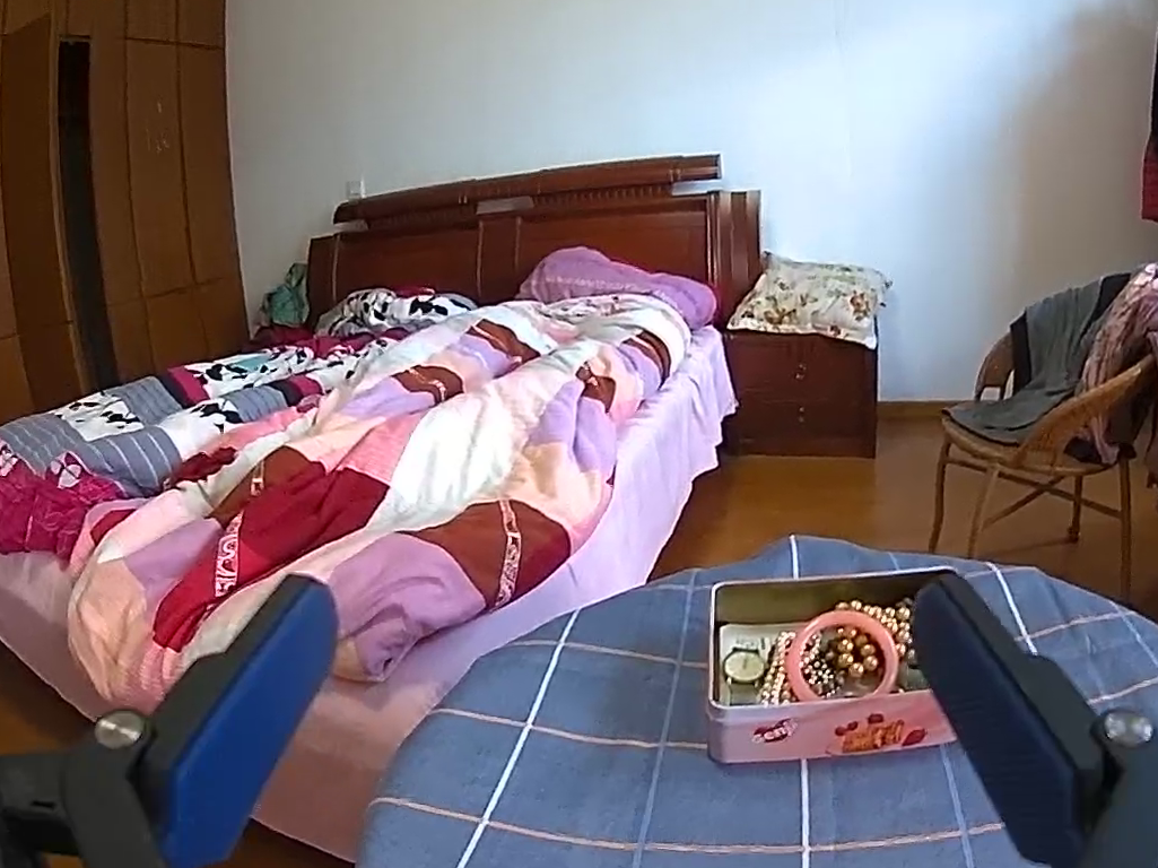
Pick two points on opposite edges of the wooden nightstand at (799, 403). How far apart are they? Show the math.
Real size: about 41.1 cm
Opposite edges: (798, 454), (801, 336)
Size in the image = sqrt((801 - 798)^2 + (454 - 336)^2) = 118 px
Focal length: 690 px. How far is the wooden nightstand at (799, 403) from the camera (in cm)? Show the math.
Distance = focal length * real size / size in the image = 690 * 41.1 / 118 = 240.3 cm
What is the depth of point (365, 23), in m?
2.86
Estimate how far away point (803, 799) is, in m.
0.34
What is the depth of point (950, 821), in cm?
30.1
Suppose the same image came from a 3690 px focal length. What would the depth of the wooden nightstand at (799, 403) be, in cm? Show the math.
Distance = focal length * real size / size in the image = 3690 * 41.1 / 118 = 1285.2 cm
